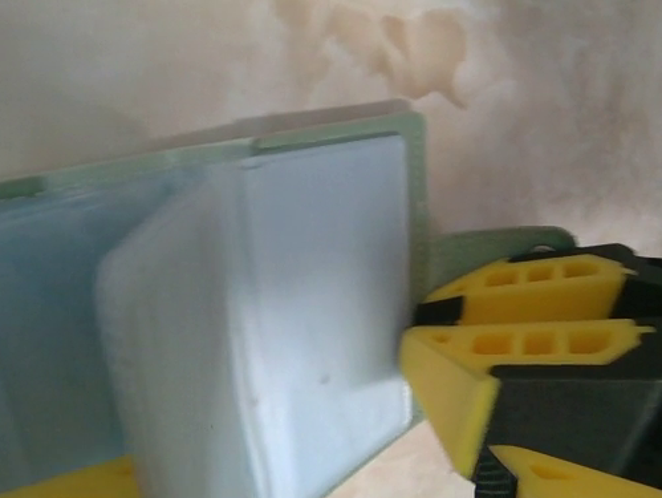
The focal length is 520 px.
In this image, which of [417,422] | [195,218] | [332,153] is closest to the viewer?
[195,218]

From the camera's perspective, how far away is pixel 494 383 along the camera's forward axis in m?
0.120

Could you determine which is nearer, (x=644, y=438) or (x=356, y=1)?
(x=644, y=438)

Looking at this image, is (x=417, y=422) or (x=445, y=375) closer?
(x=445, y=375)

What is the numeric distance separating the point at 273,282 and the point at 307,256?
1.2 centimetres

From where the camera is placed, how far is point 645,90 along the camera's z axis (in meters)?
0.286

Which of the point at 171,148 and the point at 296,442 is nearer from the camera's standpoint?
the point at 171,148

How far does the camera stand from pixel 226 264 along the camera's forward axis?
0.374 ft

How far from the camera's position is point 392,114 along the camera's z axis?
15.1cm

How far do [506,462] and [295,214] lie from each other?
73 mm

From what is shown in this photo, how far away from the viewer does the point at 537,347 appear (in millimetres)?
132

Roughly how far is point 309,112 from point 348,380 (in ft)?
0.242

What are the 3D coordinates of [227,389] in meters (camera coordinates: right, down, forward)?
(-0.022, 0.031, 0.112)

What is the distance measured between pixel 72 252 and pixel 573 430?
114 mm

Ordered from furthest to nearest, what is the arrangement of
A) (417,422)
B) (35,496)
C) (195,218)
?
(417,422), (195,218), (35,496)

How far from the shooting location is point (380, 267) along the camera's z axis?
0.495 feet

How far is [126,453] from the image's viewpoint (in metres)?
0.104

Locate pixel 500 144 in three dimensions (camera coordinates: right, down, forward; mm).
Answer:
(63, -39, 194)

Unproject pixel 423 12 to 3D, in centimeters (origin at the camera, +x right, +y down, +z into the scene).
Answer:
(2.7, -6.8, 15.3)

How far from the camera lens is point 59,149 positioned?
94 mm

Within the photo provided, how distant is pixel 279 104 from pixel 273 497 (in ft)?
0.333

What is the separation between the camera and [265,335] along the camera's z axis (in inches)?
4.92

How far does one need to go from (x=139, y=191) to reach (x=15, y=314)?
31 millimetres
